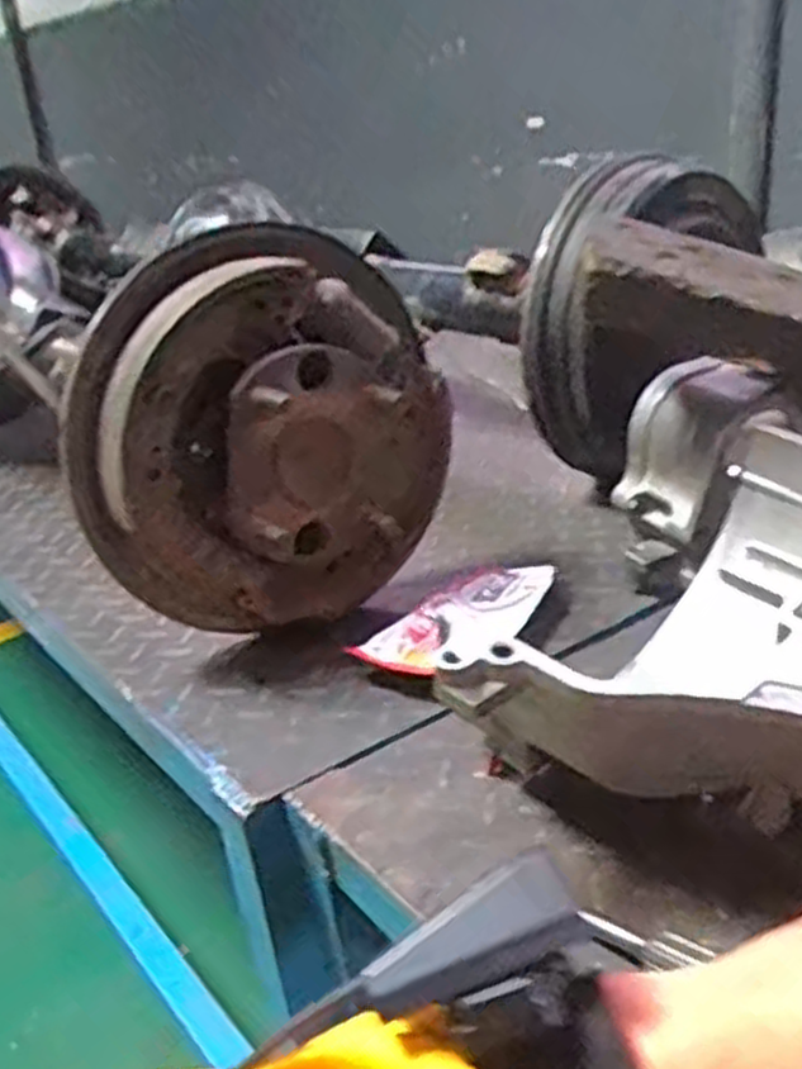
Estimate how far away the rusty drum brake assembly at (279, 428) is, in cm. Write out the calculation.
Edges: (261, 222), (261, 632)
Real size ≈ 27.2 cm
Size in the image = 632 − 222 = 410 px
Focal length ≈ 1000 px
Depth = focal length × real size / size in the image = 1000 × 27.2 / 410 = 66.3 cm
